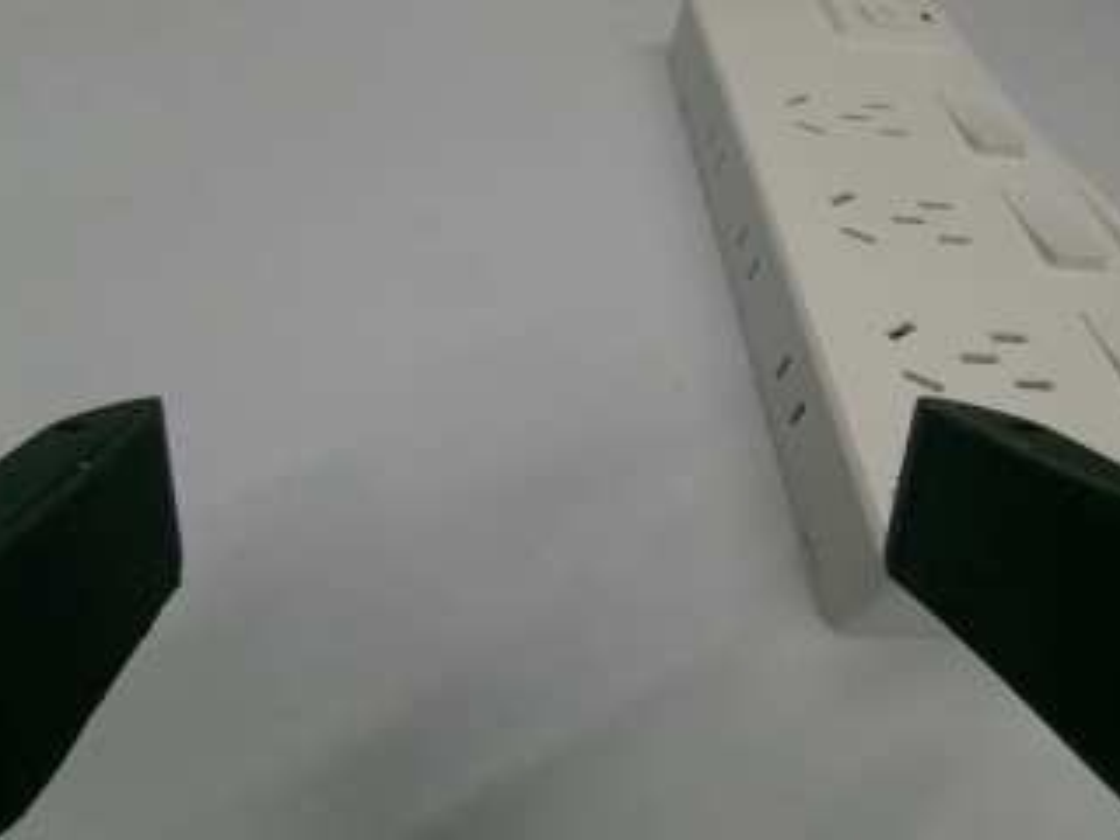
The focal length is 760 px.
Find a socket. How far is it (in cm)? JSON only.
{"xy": [932, 278], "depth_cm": 17.0}
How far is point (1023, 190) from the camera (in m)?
0.191
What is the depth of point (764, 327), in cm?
17.9
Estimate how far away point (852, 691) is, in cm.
13.9
